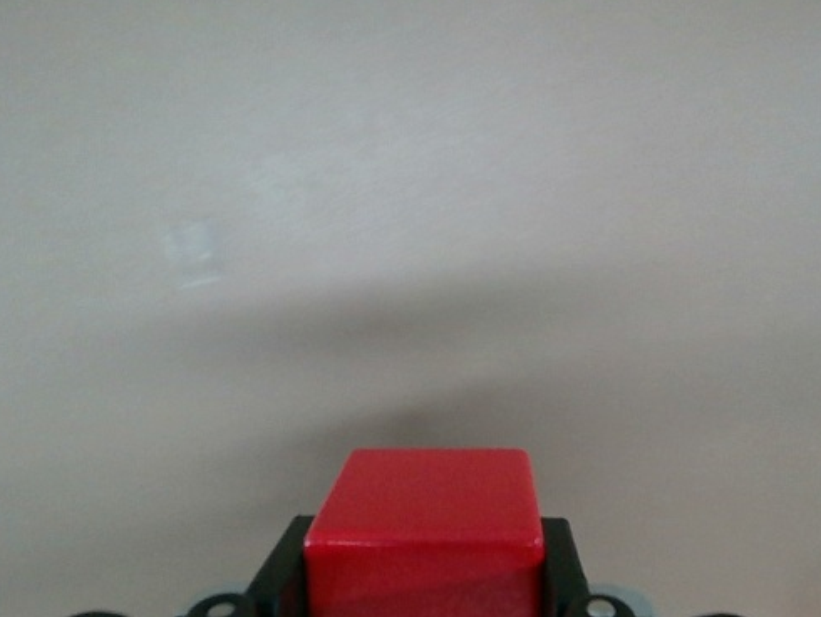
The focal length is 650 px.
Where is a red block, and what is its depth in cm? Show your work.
Position in the image: (424, 537)
Endpoints: (307, 575), (540, 575)
Size in pixels = 540 - 307 = 233 px
Actual size ~ 4.8 cm
Depth = focal length * actual size / size in pixels = 650 * 4.8 / 233 = 13.4 cm
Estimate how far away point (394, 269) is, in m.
0.32
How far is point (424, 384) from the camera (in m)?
0.33
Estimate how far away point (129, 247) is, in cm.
30.2
